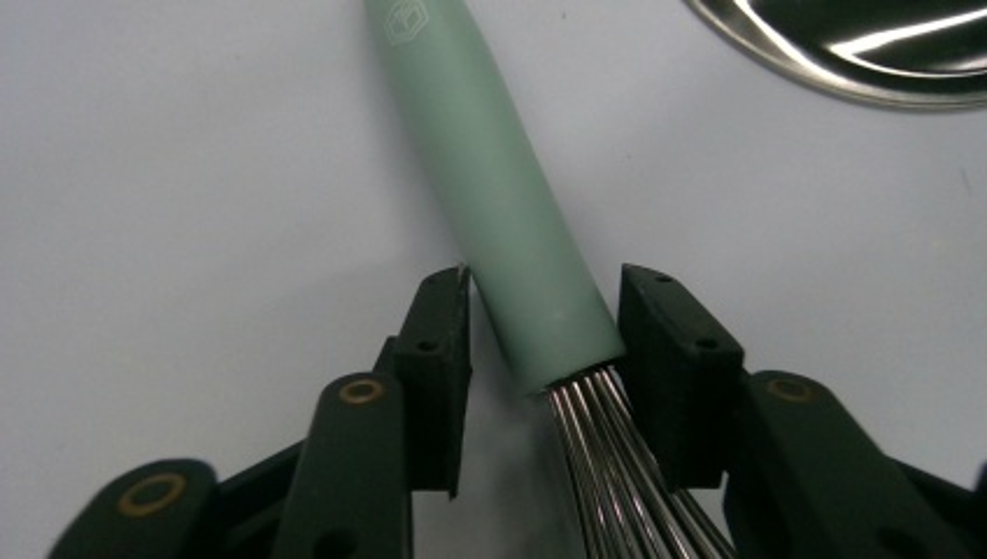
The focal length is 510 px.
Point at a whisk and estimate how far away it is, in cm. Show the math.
Location: (529, 322)
Edge pixels: (486, 308), (583, 261)
Apparent span = √((583 − 486)² + (308 − 261)²) = 108 px
True span ≈ 2.0 cm
Depth = focal length × true span ÷ apparent span = 510 × 2.0 ÷ 108 = 9.4 cm
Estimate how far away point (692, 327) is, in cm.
7.3
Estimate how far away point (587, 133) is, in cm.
13.1
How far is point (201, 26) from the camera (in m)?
0.136
